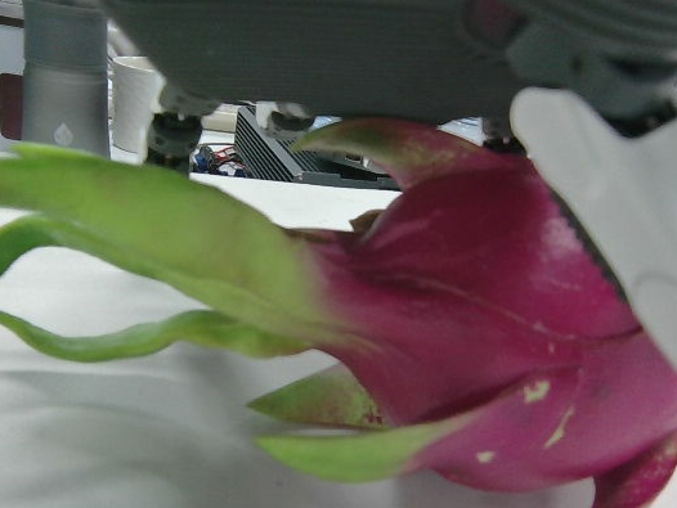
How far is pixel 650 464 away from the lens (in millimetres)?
153

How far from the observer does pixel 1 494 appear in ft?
0.499

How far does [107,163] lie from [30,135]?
50.9 cm

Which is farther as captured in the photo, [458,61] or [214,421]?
[214,421]

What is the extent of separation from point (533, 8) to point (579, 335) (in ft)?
0.264

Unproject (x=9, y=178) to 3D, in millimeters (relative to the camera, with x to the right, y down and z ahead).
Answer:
(-60, -14, 108)

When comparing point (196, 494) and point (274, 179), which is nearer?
point (196, 494)

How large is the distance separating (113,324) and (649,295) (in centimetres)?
19.7

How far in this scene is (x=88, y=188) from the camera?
0.111m

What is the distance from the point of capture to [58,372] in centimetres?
19.7

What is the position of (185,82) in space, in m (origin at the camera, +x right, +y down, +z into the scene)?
(-0.025, -0.029, 0.100)

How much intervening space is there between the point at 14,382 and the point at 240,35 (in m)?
0.154

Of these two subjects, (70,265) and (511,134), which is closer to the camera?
(511,134)

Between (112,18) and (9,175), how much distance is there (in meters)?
0.038

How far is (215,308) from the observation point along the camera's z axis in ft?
0.415

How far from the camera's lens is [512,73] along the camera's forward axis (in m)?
0.095

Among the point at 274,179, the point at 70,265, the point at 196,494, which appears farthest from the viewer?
the point at 274,179

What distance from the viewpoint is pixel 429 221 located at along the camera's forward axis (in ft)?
0.451

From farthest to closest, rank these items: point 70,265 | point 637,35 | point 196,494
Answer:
point 70,265 → point 196,494 → point 637,35

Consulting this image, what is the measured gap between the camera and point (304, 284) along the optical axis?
124 mm

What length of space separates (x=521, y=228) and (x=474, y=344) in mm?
27

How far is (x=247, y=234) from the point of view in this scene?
0.118 m

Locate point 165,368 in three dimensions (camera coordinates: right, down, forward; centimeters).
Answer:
(-6.1, 4.1, 21.0)
